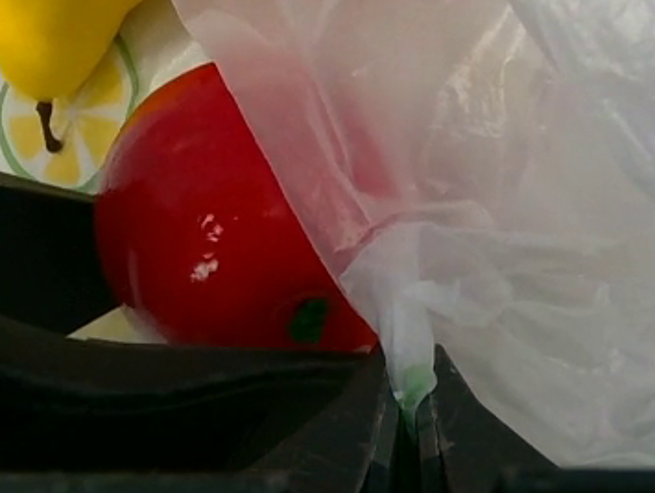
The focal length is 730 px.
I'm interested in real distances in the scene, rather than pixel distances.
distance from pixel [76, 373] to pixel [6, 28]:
0.18 m.
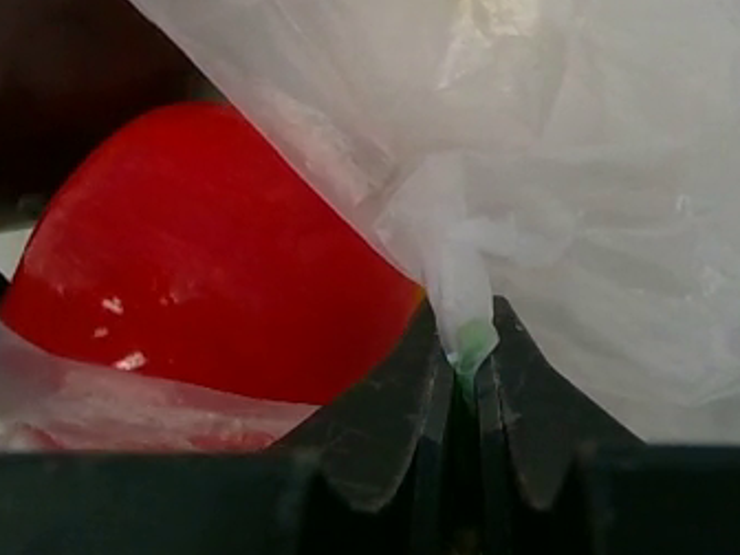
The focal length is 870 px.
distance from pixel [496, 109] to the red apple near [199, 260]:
0.07 m.
